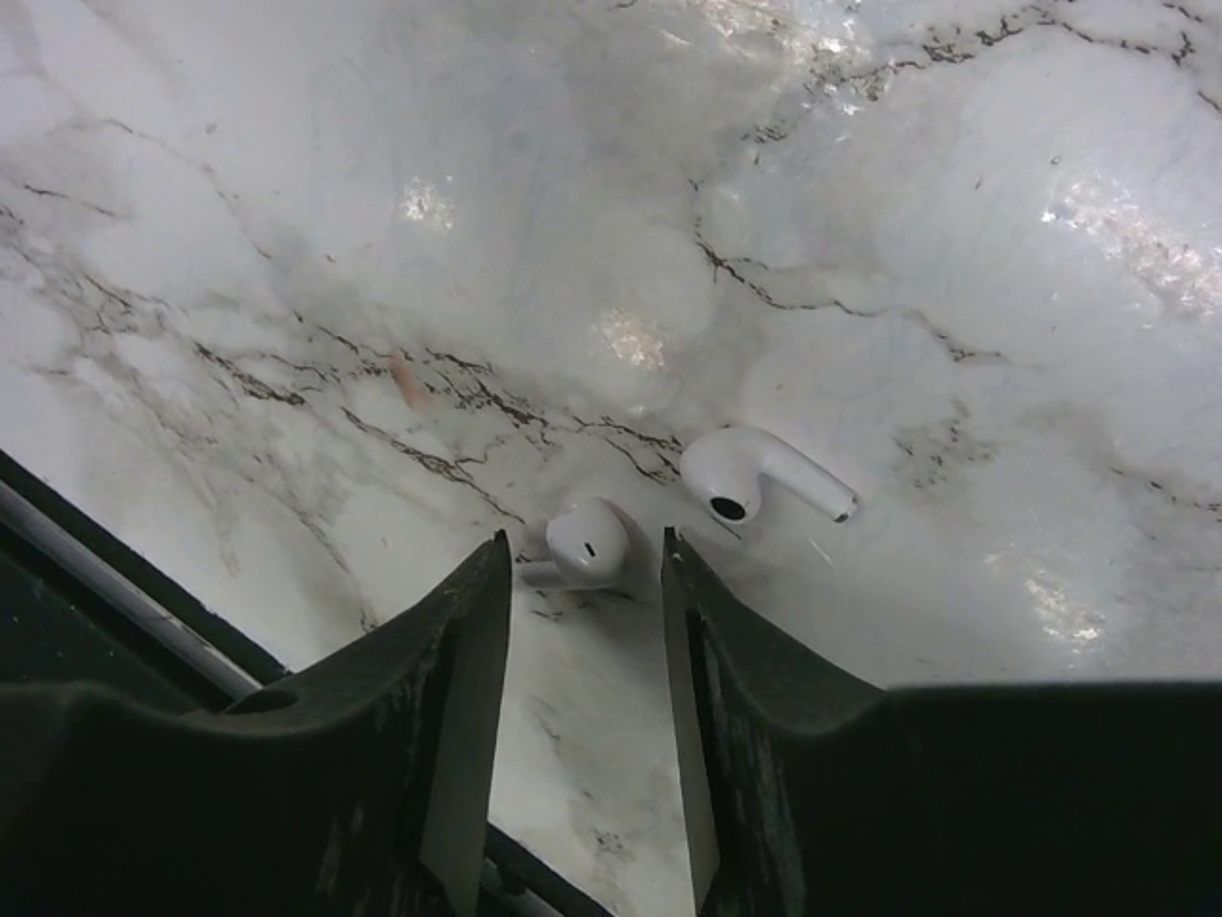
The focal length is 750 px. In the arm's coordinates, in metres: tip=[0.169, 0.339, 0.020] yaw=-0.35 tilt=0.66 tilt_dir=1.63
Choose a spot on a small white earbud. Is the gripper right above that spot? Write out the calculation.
Small white earbud: pixel (587, 539)
Where the gripper would land: (587, 559)
Error right in the image ≈ 0.001 m
Error up in the image ≈ 0.004 m
Image right, in the arm's axes = (cos(yaw), sin(yaw)) = (cos(-0.35), sin(-0.35)) = (0.939, -0.343)
Image up, in the arm's axes = (-sin(yaw), cos(yaw)) = (0.343, 0.939)
Move = error right · image right + error up · image up = 0.001 · (0.939, -0.343) + 0.004 · (0.343, 0.939) = (0.002, 0.003) m
New position = tip + move = (0.169, 0.339) + (0.002, 0.003) = (0.171, 0.342) m
Distance to move = √(0.002² + 0.003²) = 0.004 m
Lined up (within 0.02 m)? 0.004 < 0.02, so yes
